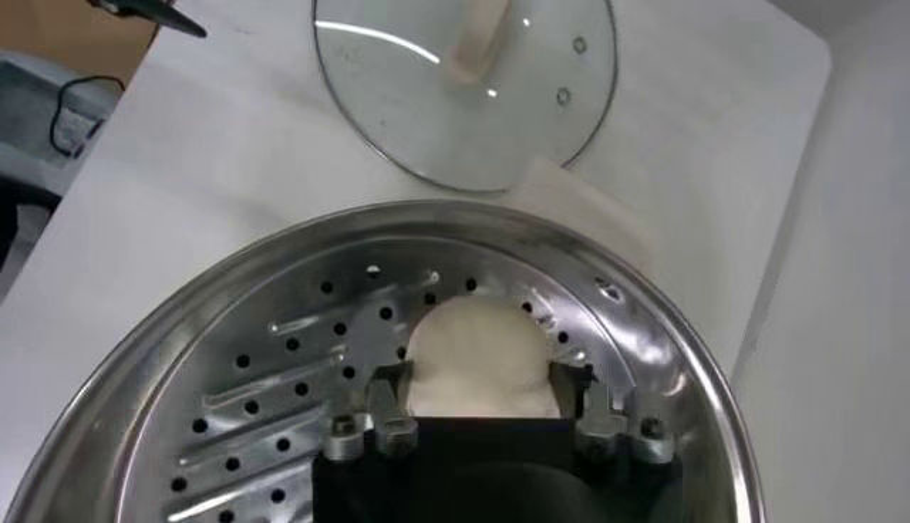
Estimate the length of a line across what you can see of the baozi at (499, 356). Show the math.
Actual span: about 7.2 cm
Endpoints: (407, 356), (550, 356)
Apparent span = 550 - 407 = 143 px
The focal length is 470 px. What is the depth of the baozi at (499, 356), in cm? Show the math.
Distance from the camera = focal length * actual span / apparent span = 470 * 7.2 / 143 = 23.7 cm
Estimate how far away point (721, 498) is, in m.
0.24
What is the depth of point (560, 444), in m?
0.16
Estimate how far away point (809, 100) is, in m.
0.52
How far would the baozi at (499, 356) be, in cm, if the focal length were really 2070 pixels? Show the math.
Distance from the camera = focal length * actual span / apparent span = 2070 * 7.2 / 143 = 104.2 cm
